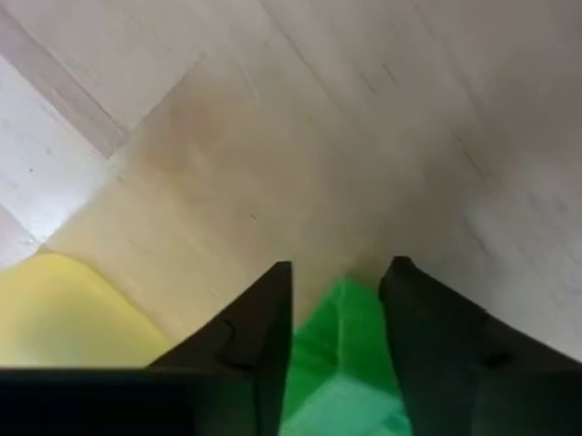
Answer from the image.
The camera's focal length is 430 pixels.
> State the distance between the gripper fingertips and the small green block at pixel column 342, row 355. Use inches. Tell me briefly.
The small green block at pixel column 342, row 355 lies roughly 0.9 in from the fingertips.
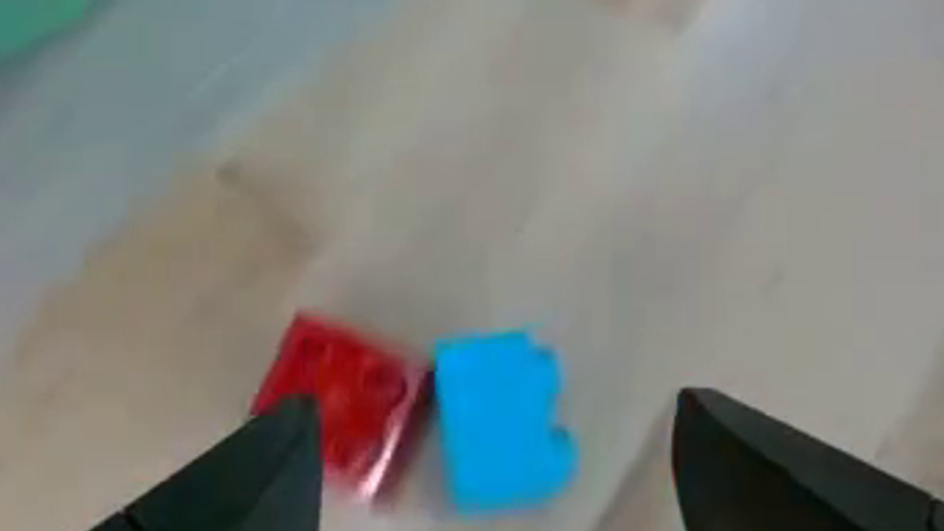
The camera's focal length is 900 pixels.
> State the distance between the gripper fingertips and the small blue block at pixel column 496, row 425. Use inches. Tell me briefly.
The small blue block at pixel column 496, row 425 lies roughly 2.5 in from the fingertips.
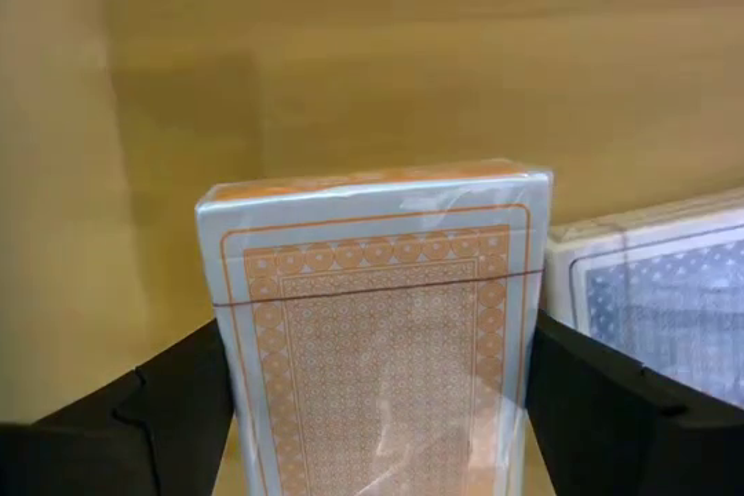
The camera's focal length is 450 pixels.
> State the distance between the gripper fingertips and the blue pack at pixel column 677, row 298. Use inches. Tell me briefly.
The blue pack at pixel column 677, row 298 lies roughly 3.2 in from the fingertips.
